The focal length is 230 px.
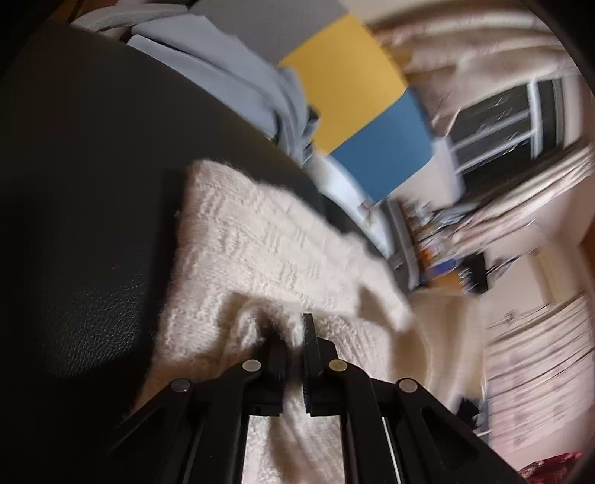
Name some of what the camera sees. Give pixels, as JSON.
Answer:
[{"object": "fluffy cream knitted sweater", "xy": [260, 238]}, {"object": "light blue garment", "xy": [231, 77]}, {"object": "window", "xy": [505, 123]}]

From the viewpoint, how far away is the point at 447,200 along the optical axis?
4.583 ft

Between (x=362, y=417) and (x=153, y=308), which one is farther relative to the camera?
(x=153, y=308)

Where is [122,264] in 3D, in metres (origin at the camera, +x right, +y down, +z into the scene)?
(-0.101, 0.004, 0.108)

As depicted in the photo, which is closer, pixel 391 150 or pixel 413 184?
pixel 391 150

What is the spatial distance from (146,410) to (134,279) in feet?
0.27

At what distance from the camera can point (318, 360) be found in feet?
0.30

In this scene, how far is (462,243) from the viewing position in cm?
142.1

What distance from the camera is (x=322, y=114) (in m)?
0.69

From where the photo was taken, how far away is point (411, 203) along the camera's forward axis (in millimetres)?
1336

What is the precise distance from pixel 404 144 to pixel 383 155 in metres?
0.12

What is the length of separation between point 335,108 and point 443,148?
36.08 inches

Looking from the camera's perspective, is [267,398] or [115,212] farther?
[115,212]

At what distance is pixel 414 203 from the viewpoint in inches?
52.01

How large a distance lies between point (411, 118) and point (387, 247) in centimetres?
57.9

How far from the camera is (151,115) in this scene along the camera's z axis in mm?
163

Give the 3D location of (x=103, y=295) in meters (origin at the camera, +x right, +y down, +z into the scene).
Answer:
(-0.104, 0.020, 0.092)

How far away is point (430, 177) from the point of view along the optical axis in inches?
48.52
